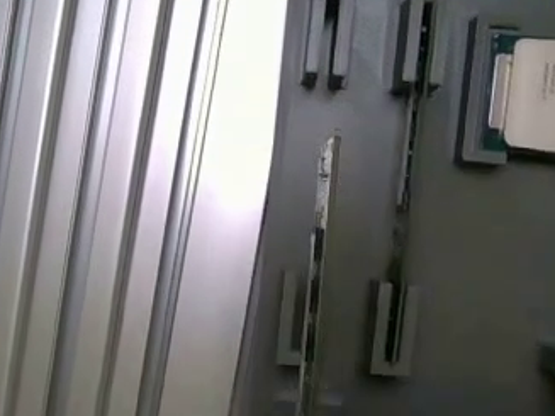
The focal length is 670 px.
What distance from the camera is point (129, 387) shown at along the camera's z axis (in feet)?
0.90

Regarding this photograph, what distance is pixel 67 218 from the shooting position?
0.28 metres

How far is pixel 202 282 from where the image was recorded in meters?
0.28

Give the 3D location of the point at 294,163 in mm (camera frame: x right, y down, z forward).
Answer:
(7, -17, 273)

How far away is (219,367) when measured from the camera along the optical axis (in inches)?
10.89

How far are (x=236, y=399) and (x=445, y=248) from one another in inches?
4.20

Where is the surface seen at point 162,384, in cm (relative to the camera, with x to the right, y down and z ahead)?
(-4.9, 7.5, 27.7)

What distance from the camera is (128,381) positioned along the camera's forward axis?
0.28m

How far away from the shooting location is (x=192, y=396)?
0.908 ft

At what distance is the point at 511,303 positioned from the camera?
0.893 ft

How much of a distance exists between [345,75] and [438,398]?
0.14 metres

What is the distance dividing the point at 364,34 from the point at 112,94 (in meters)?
0.10

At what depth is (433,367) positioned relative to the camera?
271mm

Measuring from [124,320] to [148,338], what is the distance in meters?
0.01

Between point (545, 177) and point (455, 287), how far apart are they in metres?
0.06

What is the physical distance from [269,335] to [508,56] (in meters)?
0.14

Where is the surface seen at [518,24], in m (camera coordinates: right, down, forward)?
(0.093, -0.070, 0.268)

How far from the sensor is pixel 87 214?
27.7cm
